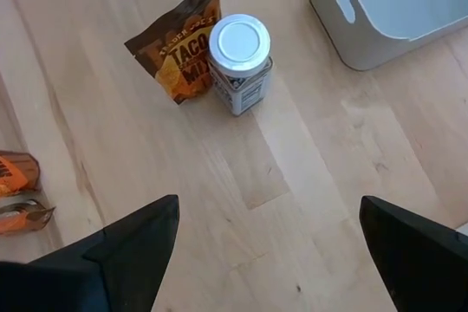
Tell me how the hand must move, in its own frame, to be at the white-capped jar.
=> 13 millimetres to the left, 50 millimetres up, 115 millimetres forward.
Give me the range from the camera to the orange taco mix packet at (2,172).
=> 252 millimetres.
Alignment to the brown-and-orange packet at (169,48), two components please: lateral and vertical.
=> 67 millimetres to the left, 59 millimetres up.
How far away from the viewer does the brown-and-orange packet at (169,48) sit?
=> 213 millimetres.
How much lateral travel brings the tool tip in line with the orange taco mix packet at (2,172)?
=> 229 millimetres to the left.
